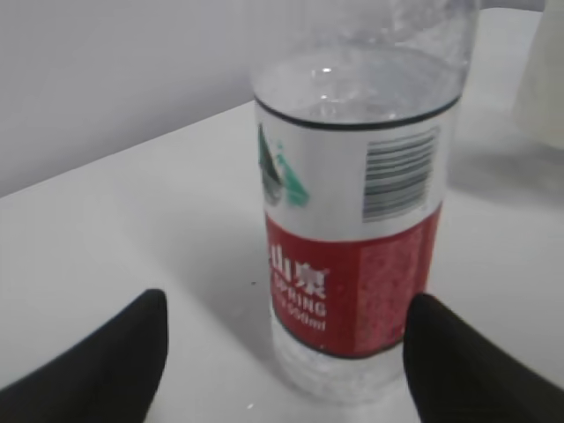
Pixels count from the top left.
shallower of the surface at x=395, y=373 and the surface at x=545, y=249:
The surface at x=395, y=373.
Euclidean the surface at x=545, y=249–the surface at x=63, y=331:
0.231 m.
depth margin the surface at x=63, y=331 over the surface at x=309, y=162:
0.093 m.
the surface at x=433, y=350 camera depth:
0.101 m.
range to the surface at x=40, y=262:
0.233 m.
